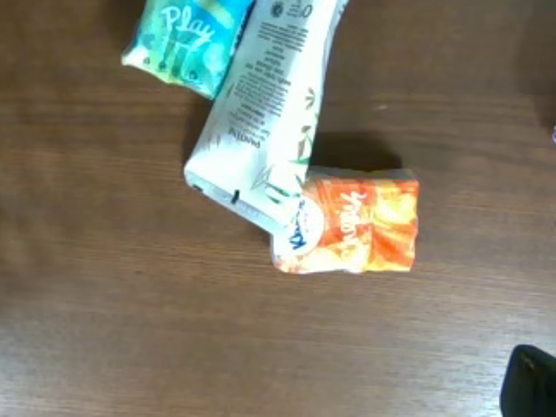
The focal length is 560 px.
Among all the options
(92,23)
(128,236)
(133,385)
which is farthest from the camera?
(133,385)

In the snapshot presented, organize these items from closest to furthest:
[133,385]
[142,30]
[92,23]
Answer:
[142,30], [92,23], [133,385]

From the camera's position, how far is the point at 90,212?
1.052ft

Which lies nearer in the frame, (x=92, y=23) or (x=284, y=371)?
(x=92, y=23)

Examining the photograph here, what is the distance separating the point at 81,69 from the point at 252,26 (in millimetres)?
101

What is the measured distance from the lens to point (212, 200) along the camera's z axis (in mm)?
320

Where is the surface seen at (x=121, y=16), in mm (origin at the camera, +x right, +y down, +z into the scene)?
(-86, -105, 296)

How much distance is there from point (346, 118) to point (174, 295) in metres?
0.144

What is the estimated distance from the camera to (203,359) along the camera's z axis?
1.124 feet

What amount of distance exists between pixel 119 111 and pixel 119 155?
2.5cm

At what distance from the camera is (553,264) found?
1.084ft

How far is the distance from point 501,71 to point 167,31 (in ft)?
0.584

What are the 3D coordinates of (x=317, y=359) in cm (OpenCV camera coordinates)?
(2.3, 9.0, 34.3)

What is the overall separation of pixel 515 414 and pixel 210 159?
0.729 ft

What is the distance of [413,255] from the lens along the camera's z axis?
303 millimetres

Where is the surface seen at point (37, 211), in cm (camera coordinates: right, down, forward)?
(-14.3, 0.2, 32.0)

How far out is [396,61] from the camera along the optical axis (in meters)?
0.303

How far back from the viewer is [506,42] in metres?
0.302

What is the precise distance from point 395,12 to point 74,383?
29.0 cm

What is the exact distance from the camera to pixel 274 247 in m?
0.303

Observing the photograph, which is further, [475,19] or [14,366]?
[14,366]

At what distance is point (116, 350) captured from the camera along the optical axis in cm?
34.1
